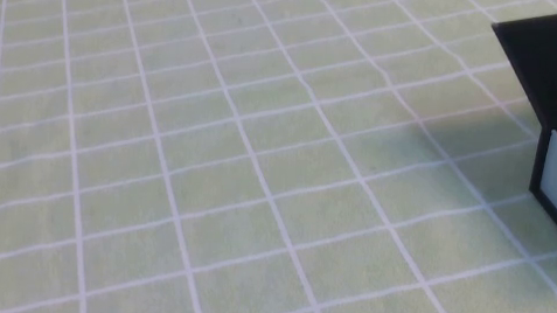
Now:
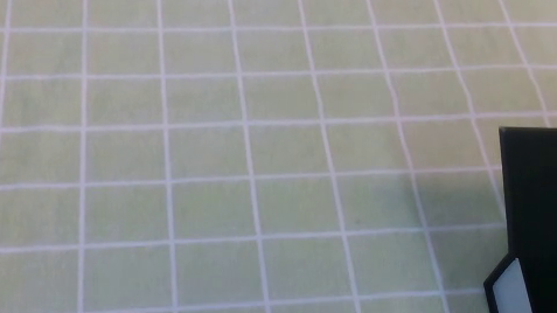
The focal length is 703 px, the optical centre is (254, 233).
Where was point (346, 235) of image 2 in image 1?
[363, 180]
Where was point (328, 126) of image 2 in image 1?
[323, 106]
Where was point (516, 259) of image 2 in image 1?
[554, 132]
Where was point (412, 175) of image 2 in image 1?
[420, 123]
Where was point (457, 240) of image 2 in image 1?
[486, 161]
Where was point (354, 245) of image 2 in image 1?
[375, 186]
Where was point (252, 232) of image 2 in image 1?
[262, 196]
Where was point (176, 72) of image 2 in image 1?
[162, 98]
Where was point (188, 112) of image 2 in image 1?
[178, 122]
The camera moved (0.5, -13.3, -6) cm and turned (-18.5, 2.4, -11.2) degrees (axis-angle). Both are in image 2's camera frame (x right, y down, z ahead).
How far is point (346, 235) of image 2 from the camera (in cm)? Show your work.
In image 1: (363, 180)
Lens distortion: small
With the camera's turn undone = (363, 180) rotated by (18.5, -2.4, 11.2) degrees = (372, -38)
Parallax in y = -38 - 235 = -273 px
Pixels from centre = -38 - 233 = -271 px
Depth = (focal length * move down - pixels from centre * move ahead) / parallax = (703 * (-13.3) - (-271) * (-6)) / (-273) = (-9349.9 - 1626) / (-273) = -10975.9 / (-273) = 40.2 cm
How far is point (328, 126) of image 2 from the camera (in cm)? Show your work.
In image 1: (323, 106)
Lens distortion: small
With the camera's turn undone = (323, 106) rotated by (18.5, -2.4, 11.2) degrees = (350, -134)
Parallax in y = -134 - 126 = -260 px
Pixels from centre = -134 - 233 = -367 px
Depth = (focal length * move down - pixels from centre * move ahead) / parallax = (703 * (-13.3) - (-367) * (-6)) / (-260) = (-9349.9 - 2202) / (-260) = -11551.9 / (-260) = 44.4 cm
